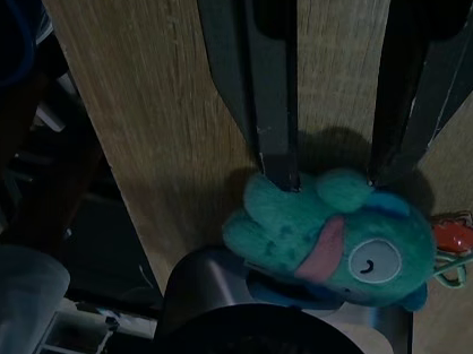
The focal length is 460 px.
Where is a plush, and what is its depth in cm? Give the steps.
Pixel: (351, 240)
Edges: (245, 198), (433, 266)
Size in pixels = sqrt((433 - 245)^2 + (266 - 198)^2) = 200 px
Actual size ≈ 9.1 cm
Depth = focal length * actual size / size in pixels = 460 * 9.1 / 200 = 20.9 cm
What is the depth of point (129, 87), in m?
0.190
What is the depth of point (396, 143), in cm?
8.7
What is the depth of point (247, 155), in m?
0.213
